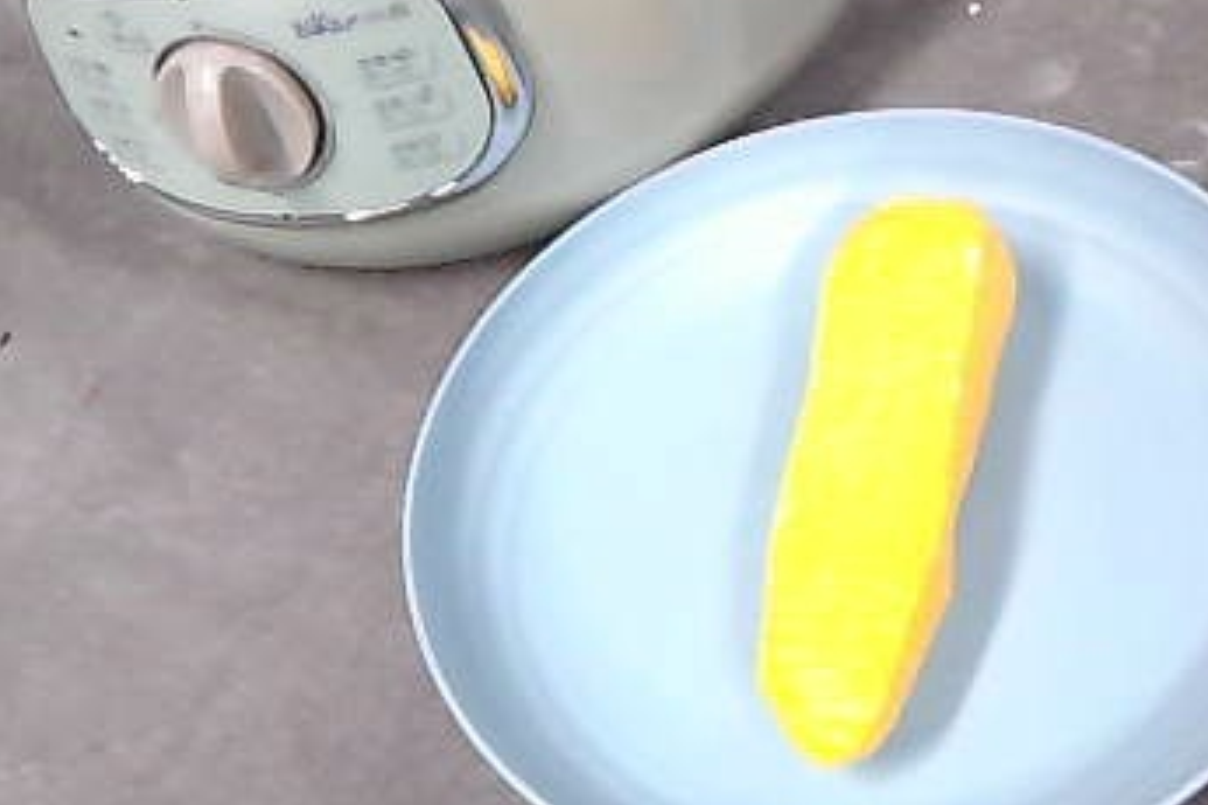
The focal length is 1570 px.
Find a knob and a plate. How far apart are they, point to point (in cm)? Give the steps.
Knob: at (243, 113), depth ≈ 35.6 cm
Plate: at (1160, 509), depth ≈ 34.1 cm
Offset in the image plane ≈ 21.9 cm
Depth offset = 35.6 - 34.1 = 1.5 cm
Straight-line distance = √(offset in the image plane² + depth offset²) = √(21.9² + 1.5²) = 22.0 cm
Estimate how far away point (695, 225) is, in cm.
39.9
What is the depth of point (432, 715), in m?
0.375
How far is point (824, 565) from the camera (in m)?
0.322
